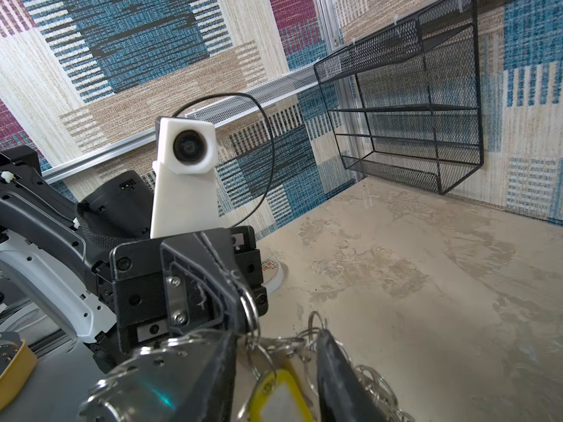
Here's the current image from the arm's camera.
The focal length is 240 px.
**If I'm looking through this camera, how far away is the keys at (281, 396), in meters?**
0.095m

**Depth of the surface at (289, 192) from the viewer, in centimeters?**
82.8cm

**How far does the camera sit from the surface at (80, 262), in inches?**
10.0in

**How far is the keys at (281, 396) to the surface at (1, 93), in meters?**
0.806m

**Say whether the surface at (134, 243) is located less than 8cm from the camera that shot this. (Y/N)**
N

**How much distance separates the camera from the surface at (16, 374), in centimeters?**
56.0cm

